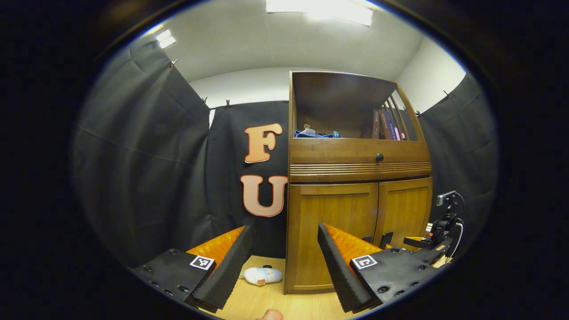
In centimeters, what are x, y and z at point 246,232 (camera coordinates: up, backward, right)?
(-8.5, -13.0, -3.9)

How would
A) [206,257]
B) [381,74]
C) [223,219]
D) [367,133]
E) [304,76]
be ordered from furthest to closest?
[381,74], [223,219], [367,133], [304,76], [206,257]

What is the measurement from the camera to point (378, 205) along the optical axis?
1.217 ft

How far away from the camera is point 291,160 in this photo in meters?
0.417

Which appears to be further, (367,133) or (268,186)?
(268,186)

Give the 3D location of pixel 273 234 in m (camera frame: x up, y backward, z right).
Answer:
(-0.554, -0.838, -0.070)

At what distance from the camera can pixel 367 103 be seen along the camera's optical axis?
2.319ft

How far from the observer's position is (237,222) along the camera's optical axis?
90.4cm

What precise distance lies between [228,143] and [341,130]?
0.820 meters

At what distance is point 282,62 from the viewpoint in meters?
1.749

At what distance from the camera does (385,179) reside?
0.364 meters

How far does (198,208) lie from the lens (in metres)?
0.759

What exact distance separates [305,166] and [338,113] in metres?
0.661

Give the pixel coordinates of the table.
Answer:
[266, 304]

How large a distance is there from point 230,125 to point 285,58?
1.673 metres

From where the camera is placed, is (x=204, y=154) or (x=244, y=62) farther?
(x=244, y=62)

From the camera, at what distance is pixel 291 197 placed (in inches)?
15.84

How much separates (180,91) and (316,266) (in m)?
1.235

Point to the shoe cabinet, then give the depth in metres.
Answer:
(360, 178), 0.373 metres

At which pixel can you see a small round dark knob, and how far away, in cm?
[379, 157], 36.9 cm
